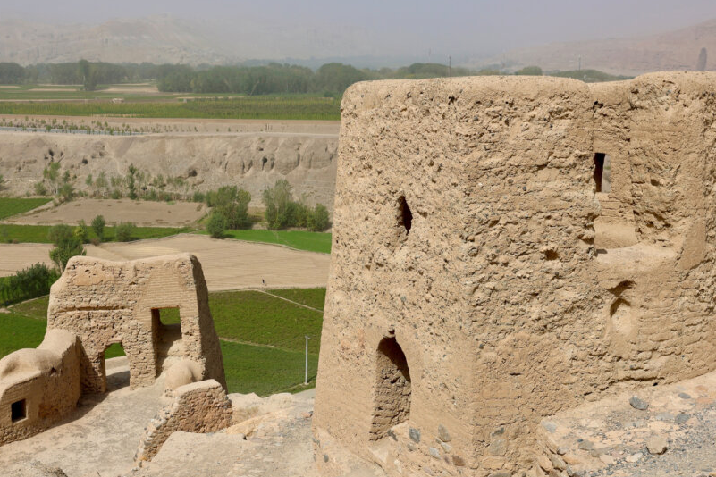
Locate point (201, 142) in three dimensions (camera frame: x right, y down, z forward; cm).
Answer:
(-1599, -982, 7967)

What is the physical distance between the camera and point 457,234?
8.74 meters

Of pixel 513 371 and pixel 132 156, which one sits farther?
pixel 132 156

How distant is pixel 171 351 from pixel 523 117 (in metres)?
12.2

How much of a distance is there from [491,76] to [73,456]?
1153 centimetres

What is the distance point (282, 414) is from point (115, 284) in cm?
626

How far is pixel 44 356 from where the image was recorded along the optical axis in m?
16.6

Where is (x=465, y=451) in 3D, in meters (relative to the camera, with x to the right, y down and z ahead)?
(1.22, 2.42, 8.88)

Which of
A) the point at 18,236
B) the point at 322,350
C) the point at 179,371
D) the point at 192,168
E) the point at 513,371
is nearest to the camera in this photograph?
the point at 513,371

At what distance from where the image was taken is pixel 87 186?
7509cm

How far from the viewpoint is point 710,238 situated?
9.79 m

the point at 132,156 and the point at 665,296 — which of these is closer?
the point at 665,296

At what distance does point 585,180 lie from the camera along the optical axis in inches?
356

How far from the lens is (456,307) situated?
882cm

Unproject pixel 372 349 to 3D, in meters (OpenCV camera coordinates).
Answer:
(0.19, 1.48, 10.40)

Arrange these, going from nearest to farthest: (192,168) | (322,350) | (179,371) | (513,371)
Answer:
(513,371)
(322,350)
(179,371)
(192,168)

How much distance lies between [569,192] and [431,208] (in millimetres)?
1589

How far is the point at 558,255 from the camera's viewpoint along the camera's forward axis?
9.00m

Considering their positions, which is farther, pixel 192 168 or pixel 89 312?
pixel 192 168

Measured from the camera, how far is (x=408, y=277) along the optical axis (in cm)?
968

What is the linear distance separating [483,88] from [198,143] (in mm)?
73756

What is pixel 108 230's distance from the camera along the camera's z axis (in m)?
57.6

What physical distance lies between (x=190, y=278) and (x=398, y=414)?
8.47m
